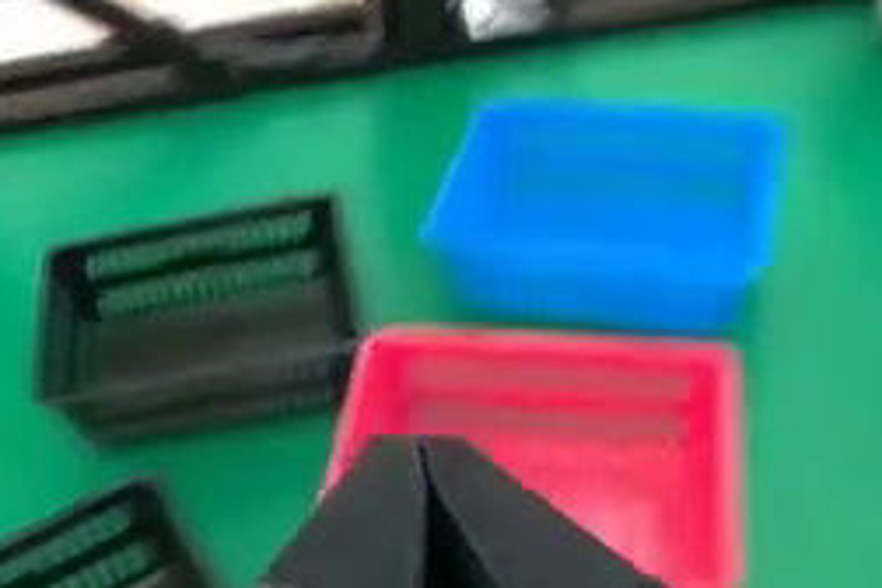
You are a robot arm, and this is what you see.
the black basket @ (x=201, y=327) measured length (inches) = 6.2
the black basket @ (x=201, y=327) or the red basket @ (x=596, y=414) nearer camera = red basket
